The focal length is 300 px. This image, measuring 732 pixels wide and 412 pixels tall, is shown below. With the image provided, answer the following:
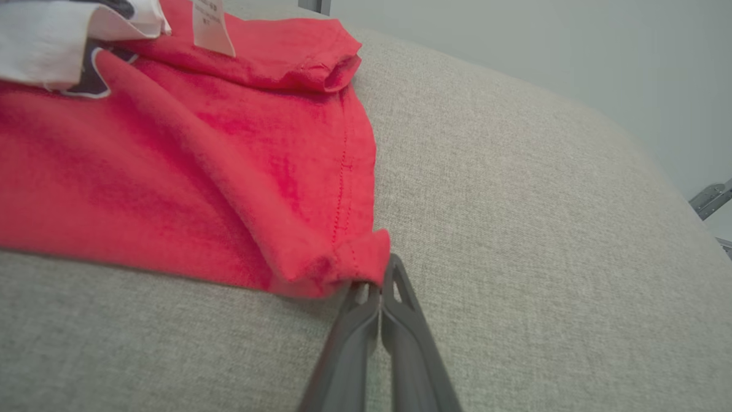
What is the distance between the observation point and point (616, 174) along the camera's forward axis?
229mm

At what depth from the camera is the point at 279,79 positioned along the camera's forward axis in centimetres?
16.1

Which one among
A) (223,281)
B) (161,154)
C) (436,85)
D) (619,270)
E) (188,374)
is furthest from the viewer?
(436,85)

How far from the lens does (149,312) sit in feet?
0.306

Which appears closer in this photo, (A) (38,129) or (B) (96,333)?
(B) (96,333)

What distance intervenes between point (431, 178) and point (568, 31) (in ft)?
2.027

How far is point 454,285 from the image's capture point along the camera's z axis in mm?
122

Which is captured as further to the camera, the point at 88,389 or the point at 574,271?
the point at 574,271

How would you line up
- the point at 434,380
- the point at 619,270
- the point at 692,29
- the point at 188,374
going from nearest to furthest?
the point at 434,380 → the point at 188,374 → the point at 619,270 → the point at 692,29

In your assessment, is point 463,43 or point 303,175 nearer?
point 303,175

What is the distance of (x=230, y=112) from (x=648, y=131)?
2.804 ft

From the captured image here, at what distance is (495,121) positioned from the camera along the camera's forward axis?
0.233 m

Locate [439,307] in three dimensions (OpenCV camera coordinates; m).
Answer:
(0.028, 0.040, 0.113)

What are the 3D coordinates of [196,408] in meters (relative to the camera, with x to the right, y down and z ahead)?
(-0.047, 0.056, 0.079)

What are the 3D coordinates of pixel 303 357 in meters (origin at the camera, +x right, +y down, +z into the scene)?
(-0.020, 0.049, 0.094)

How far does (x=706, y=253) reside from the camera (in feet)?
0.609

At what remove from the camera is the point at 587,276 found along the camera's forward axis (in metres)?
0.142

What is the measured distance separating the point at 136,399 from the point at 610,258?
21.1 centimetres

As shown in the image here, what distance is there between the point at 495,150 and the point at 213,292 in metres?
0.182

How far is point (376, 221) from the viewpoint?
5.32 inches

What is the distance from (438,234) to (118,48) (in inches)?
7.28

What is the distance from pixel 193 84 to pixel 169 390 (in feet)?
0.465

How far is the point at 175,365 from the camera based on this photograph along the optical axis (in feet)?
0.279
